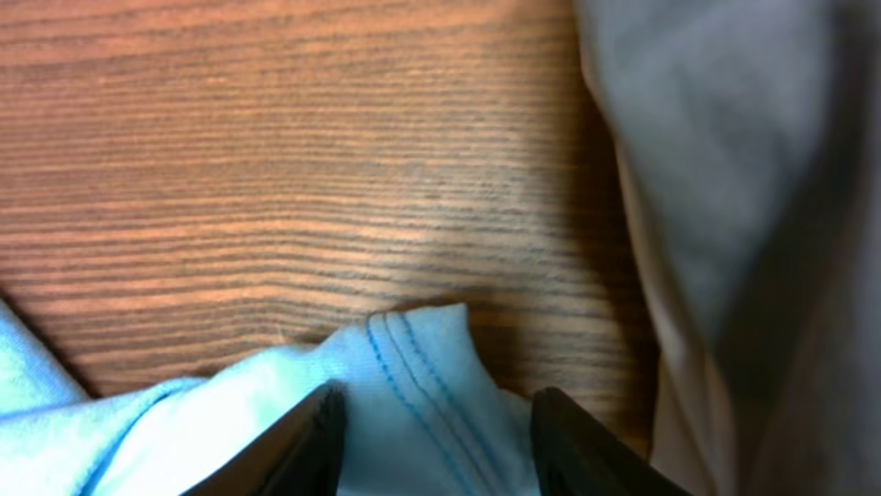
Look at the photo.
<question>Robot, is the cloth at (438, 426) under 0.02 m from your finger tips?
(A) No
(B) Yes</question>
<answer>(B) Yes</answer>
